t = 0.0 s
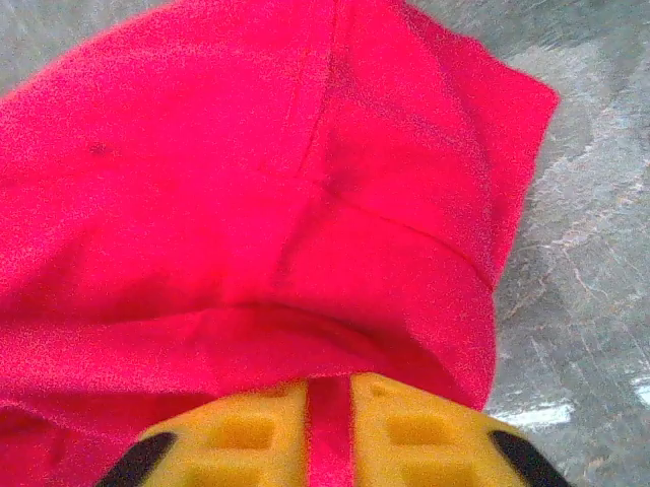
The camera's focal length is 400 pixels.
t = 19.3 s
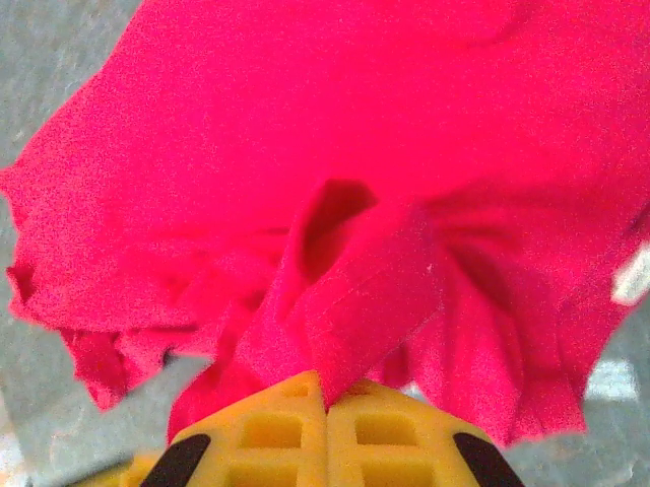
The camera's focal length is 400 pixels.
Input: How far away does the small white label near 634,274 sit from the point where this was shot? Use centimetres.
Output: 16 cm
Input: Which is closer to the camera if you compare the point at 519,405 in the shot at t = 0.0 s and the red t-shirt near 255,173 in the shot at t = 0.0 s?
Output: The red t-shirt near 255,173 in the shot at t = 0.0 s
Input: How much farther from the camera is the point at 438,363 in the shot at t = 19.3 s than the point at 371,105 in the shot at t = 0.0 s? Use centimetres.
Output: 8 cm
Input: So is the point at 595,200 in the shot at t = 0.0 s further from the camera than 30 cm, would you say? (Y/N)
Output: N
